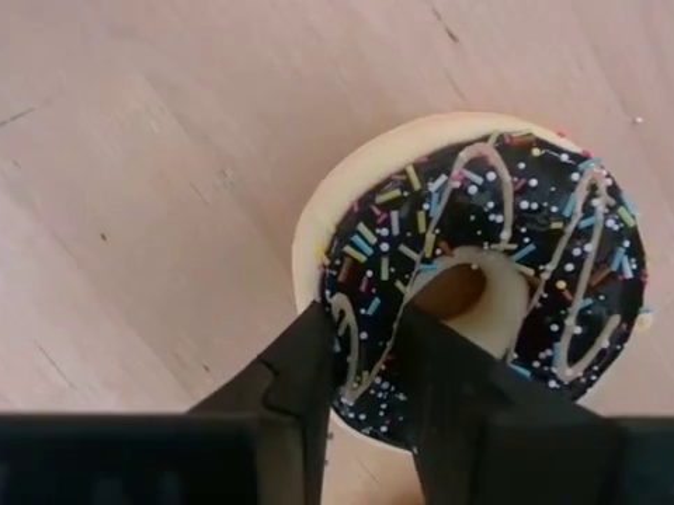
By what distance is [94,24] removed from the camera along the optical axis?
0.355 ft

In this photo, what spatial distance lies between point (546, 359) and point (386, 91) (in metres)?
0.074

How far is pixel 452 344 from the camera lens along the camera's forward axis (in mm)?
80

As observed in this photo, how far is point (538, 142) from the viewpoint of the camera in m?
0.092

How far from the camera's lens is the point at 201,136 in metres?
0.116

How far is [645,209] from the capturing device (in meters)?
0.122

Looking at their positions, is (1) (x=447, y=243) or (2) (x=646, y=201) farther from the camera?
(2) (x=646, y=201)

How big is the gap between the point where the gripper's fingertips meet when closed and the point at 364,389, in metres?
0.016

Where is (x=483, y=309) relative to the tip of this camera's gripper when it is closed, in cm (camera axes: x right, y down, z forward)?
(2.8, -0.4, 0.1)

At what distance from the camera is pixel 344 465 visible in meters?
0.143

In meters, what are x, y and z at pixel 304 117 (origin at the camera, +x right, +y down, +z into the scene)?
(-0.008, -0.034, 0.115)

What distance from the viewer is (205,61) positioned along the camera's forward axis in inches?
4.36

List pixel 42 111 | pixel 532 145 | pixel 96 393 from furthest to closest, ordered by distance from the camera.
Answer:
pixel 96 393 > pixel 42 111 > pixel 532 145

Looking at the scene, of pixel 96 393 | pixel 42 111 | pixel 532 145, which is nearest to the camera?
pixel 532 145

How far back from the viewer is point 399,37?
0.110m

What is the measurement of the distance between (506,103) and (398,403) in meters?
0.078

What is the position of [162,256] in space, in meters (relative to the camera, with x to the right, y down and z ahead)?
(-0.049, 0.001, 0.124)

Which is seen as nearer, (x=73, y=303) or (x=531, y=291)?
(x=531, y=291)

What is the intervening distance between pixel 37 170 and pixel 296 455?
109mm

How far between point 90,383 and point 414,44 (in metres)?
0.133

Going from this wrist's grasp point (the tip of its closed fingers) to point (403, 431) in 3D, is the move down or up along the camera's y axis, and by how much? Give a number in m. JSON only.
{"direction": "down", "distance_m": 0.023}

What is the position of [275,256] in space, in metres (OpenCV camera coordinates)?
(-0.017, 0.001, 0.125)

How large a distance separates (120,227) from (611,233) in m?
0.120

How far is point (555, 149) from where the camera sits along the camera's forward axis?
0.303 feet

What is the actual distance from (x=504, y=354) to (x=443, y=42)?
7.6 cm

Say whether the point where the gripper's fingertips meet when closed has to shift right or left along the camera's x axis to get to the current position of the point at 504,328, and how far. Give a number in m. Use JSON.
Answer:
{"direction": "right", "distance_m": 0.031}

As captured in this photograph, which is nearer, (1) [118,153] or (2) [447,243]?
(2) [447,243]
